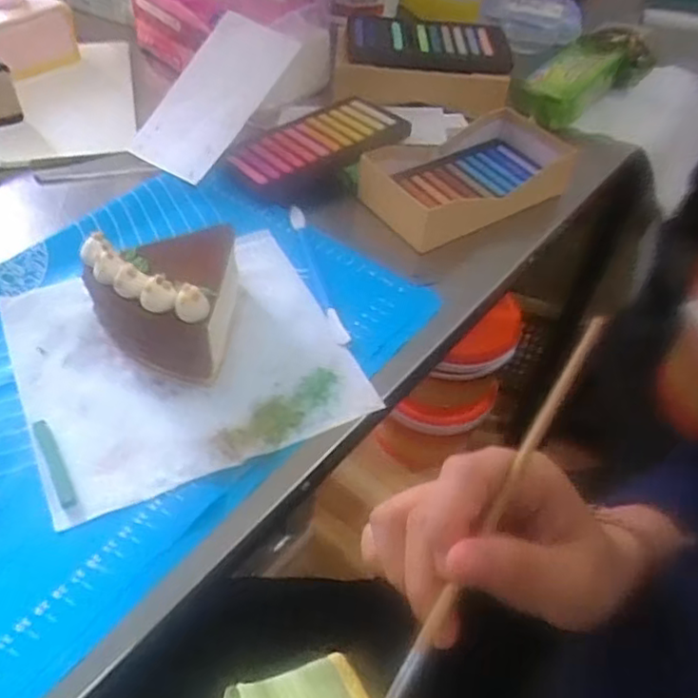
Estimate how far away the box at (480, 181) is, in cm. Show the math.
Edges: (369, 210), (572, 145)
True size: about 17.7 cm
Size in pixels = sqrt((572 - 369)^2 + (210 - 145)^2) = 213 px
Focal length: about 660 px
Depth = focal length * true size / size in pixels = 660 * 17.7 / 213 = 54.8 cm
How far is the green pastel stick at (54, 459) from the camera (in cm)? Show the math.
Edges: (38, 421), (71, 507)
True size: about 5.1 cm
Size in pixels = sqrt((71 - 38)^2 + (507 - 421)^2) = 92 px
Depth = focal length * true size / size in pixels = 660 * 5.1 / 92 = 36.6 cm
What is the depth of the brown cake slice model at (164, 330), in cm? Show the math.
Edges: (204, 228), (204, 383)
True size: about 9.5 cm
Size in pixels = 383 - 228 = 155 px
Depth = focal length * true size / size in pixels = 660 * 9.5 / 155 = 40.5 cm
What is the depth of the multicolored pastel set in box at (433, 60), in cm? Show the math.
Edges: (335, 52), (510, 77)
True size: about 17.1 cm
Size in pixels = sqrt((510 - 335)^2 + (77 - 52)^2) = 177 px
Depth = focal length * true size / size in pixels = 660 * 17.1 / 177 = 63.8 cm
